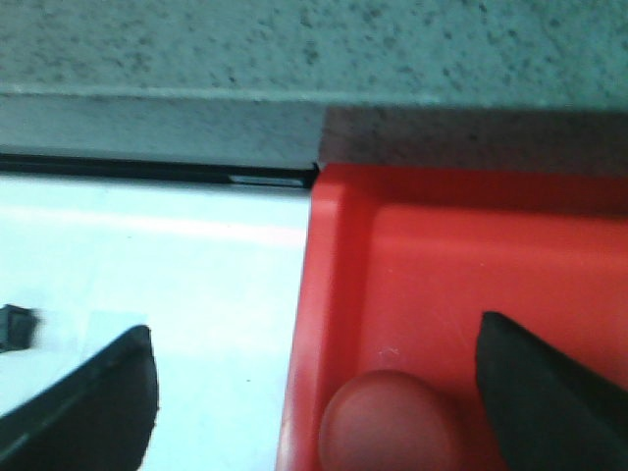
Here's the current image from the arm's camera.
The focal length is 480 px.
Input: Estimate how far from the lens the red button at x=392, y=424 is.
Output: The red button at x=392, y=424 sits about 13.0 cm away.
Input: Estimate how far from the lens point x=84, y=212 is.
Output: Point x=84, y=212 sits about 26.3 cm away.
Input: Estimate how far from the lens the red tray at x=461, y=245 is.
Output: The red tray at x=461, y=245 sits about 21.9 cm away.
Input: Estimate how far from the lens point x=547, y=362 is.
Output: Point x=547, y=362 sits about 8.8 cm away.
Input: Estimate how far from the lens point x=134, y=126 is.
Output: Point x=134, y=126 sits about 18.3 cm away.
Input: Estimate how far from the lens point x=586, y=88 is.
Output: Point x=586, y=88 sits about 13.1 cm away.
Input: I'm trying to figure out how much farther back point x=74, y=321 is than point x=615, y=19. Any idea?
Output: Point x=74, y=321 sits 10.7 cm further back.
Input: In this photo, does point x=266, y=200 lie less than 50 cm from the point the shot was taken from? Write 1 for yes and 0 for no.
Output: 1
